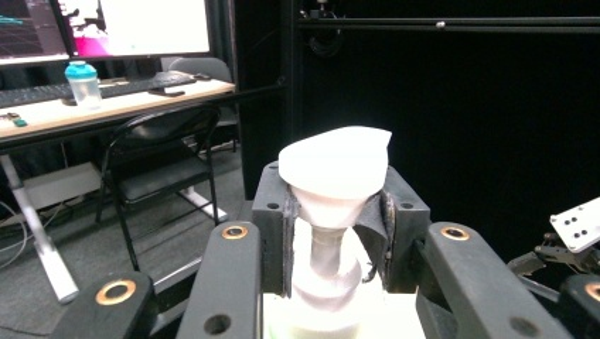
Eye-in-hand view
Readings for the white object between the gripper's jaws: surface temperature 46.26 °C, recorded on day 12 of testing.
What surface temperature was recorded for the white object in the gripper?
The recorded surface temperature was 46.26 °C.

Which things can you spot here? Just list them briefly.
Gripper, white object, desk, monitors, keyboard, bottle, folding chair, black curtain

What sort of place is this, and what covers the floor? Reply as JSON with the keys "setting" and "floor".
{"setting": "indoor workspace or lab", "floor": "grey carpet"}

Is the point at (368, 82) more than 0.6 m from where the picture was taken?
Yes

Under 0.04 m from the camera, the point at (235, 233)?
No

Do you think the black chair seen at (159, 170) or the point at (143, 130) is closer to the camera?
point at (143, 130)

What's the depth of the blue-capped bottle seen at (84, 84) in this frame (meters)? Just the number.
1.04

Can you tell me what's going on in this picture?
A dark robotic gripper holds a white object with a spout-like tip in an indoor workspace, with a desk and a folding chair off to the left.

